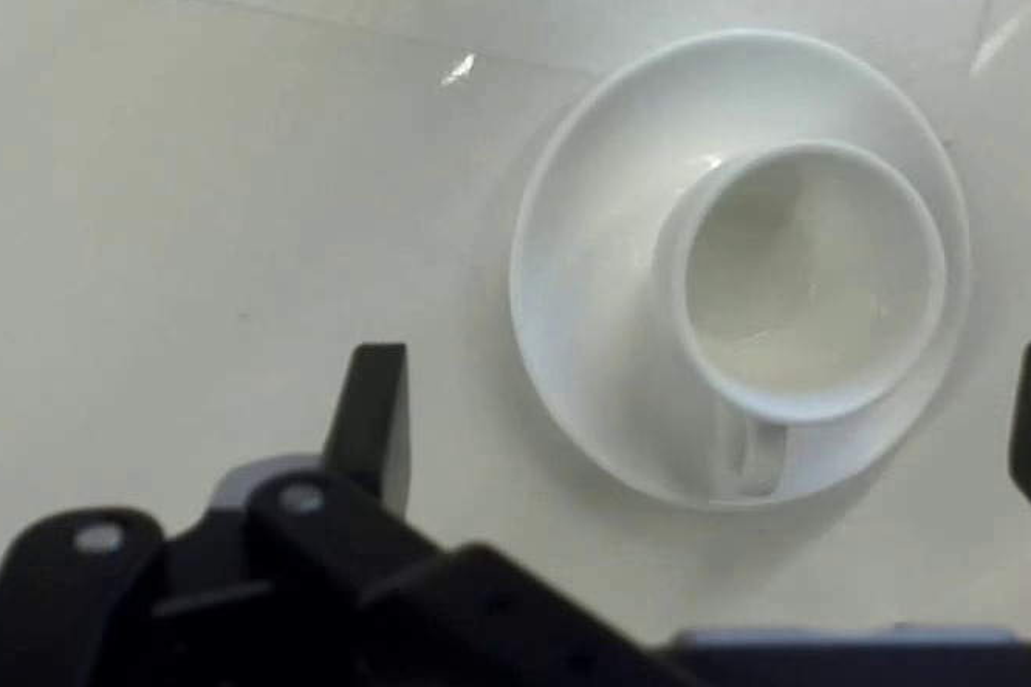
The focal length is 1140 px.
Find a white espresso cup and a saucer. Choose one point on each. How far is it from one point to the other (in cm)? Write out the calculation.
White espresso cup: pixel (798, 280), depth: about 29.9 cm
Saucer: pixel (742, 90), depth: about 28.9 cm
Offset across the image: about 5.2 cm
Depth offset = 29.9 - 28.9 = 1.0 cm
Total distance = sqrt(offset across the image^2 + depth offset^2) = sqrt(5.2^2 + 1.0^2) = 5.3 cm
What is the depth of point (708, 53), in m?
0.281
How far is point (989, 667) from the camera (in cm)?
9.3
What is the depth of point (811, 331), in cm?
29.0
